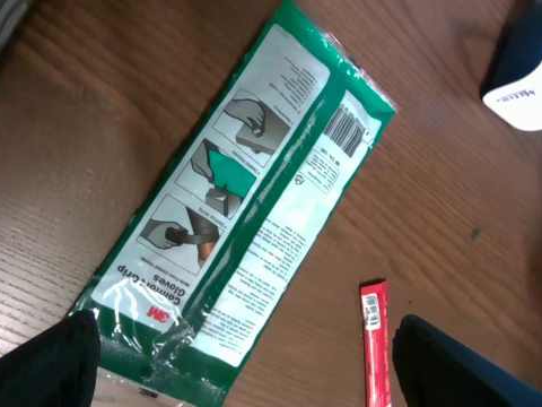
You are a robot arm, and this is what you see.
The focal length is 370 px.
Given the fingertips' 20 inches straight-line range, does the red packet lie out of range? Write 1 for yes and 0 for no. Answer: 0
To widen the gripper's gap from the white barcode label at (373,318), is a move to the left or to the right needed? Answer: left
